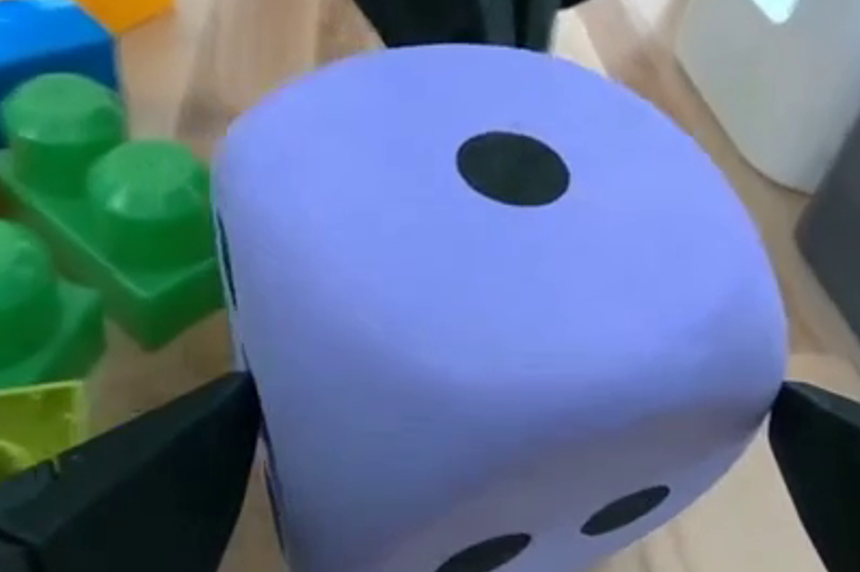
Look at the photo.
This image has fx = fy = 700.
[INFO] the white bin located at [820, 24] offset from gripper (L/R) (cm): 11.9 right
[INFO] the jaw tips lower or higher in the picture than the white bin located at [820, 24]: lower
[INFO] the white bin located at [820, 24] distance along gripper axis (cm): 16.9
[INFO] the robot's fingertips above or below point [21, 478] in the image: above
